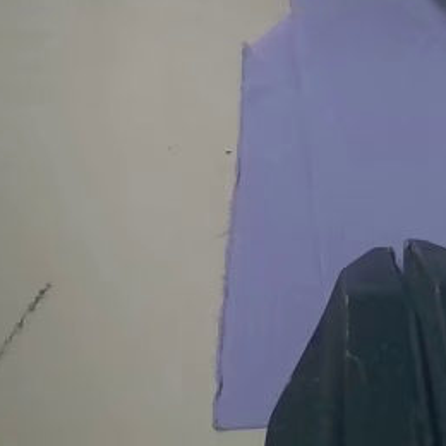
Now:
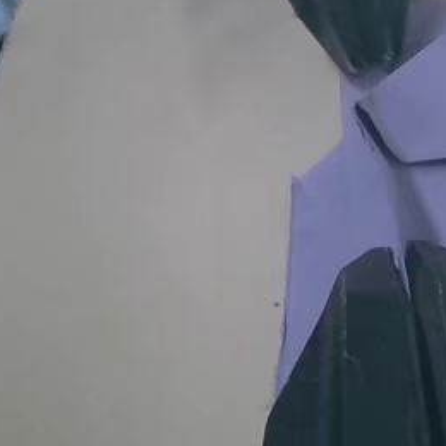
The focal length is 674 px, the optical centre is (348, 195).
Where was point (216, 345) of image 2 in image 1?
[172, 181]
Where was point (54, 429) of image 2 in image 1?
[10, 262]
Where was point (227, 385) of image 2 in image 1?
[184, 212]
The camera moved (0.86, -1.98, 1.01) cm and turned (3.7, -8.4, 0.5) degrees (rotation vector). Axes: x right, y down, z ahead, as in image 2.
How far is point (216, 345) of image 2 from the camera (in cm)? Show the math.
In image 1: (172, 181)
Lens distortion: small
Without the rotation = (172, 181) rotated by (-3.7, 8.4, -0.5) degrees = (274, 225)
Parallax in y = 225 - 345 = -120 px
Pixels from centre = 225 - 195 = 30 px
Depth = (focal length * move down - pixels from centre * move ahead) / parallax = (674 * (-1.98) - 30 * 1.01) / (-120) = (-1334.52 - 30.3) / (-120) = -1364.82 / (-120) = 11.4 cm
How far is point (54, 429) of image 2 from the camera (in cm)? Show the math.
In image 1: (10, 262)
Lens distortion: small
Without the rotation = (10, 262) rotated by (-3.7, 8.4, -0.5) degrees = (125, 303)
Parallax in y = 303 - 429 = -126 px
Pixels from centre = 303 - 195 = 108 px
Depth = (focal length * move down - pixels from centre * move ahead) / parallax = (674 * (-1.98) - 108 * 1.01) / (-126) = (-1334.52 - 109.08) / (-126) = -1443.6 / (-126) = 11.5 cm
